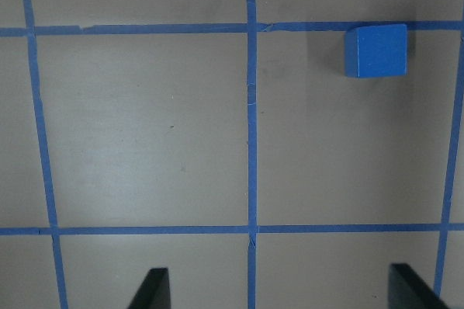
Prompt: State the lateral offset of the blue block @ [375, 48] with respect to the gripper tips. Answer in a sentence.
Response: Centering the tool tip on the blue block @ [375, 48] calls for a sideways translation of 11.1 cm to the right.

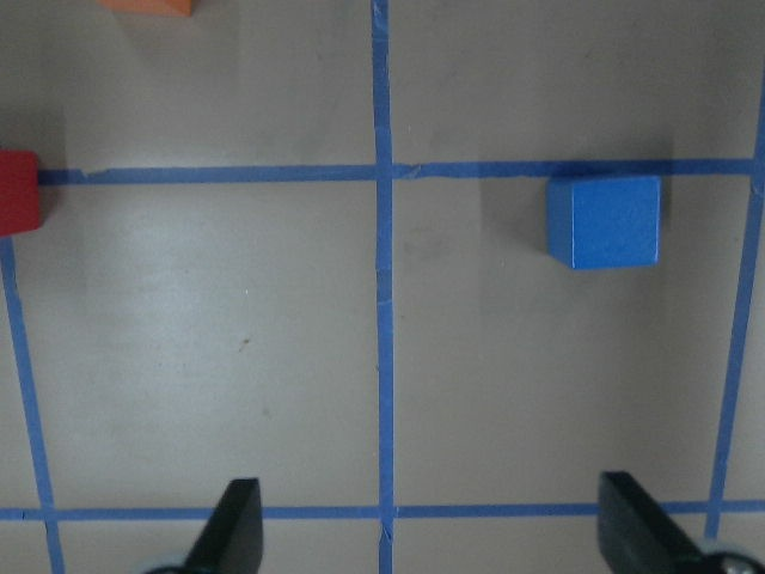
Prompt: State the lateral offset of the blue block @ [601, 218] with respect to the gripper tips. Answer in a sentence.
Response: Centering the tool tip on the blue block @ [601, 218] calls for a sideways translation of 10.8 cm to the right.

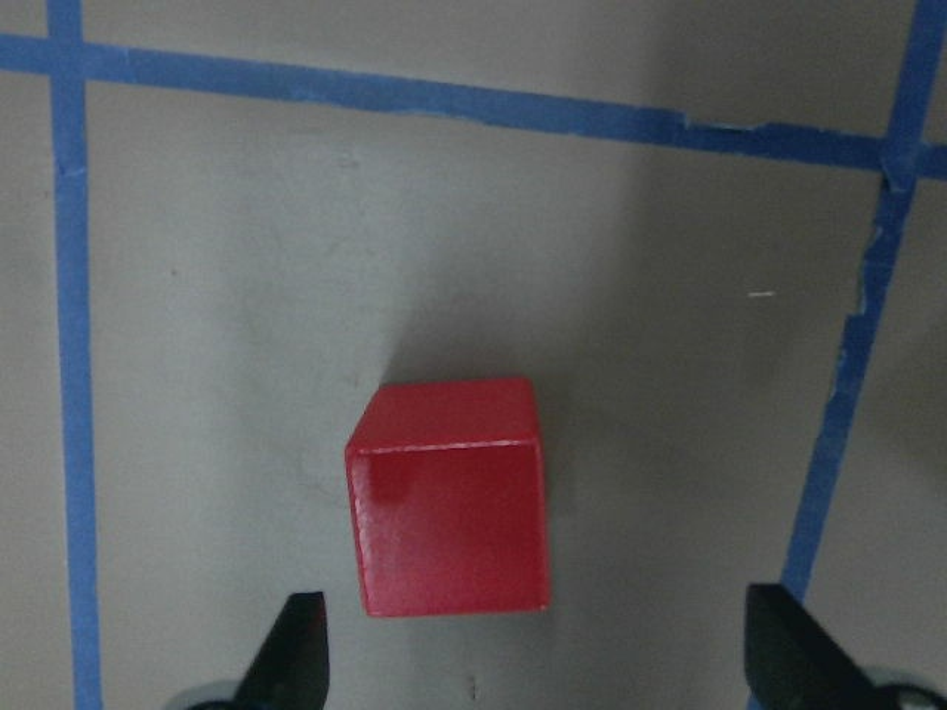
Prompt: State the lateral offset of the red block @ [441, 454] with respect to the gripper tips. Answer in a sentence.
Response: Centering the tool tip on the red block @ [441, 454] calls for a sideways translation of 2.1 cm to the left.

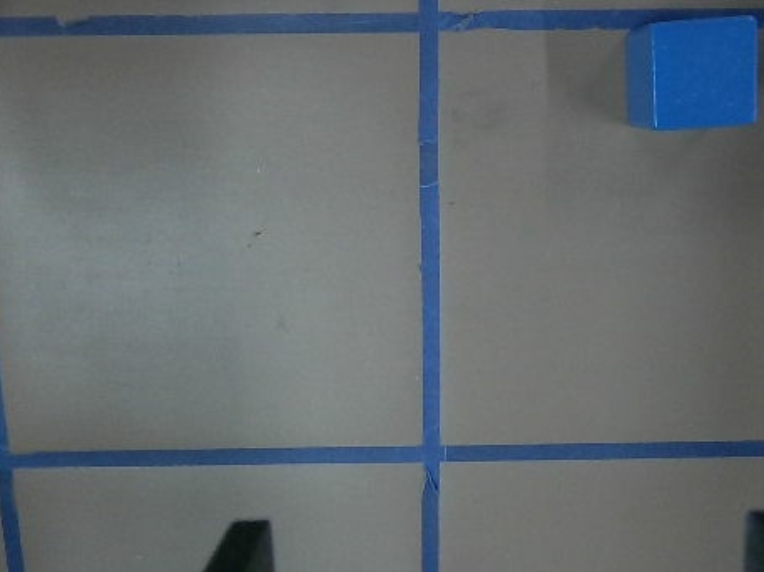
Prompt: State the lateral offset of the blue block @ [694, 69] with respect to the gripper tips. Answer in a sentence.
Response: Centering the tool tip on the blue block @ [694, 69] calls for a sideways translation of 10.2 cm to the right.

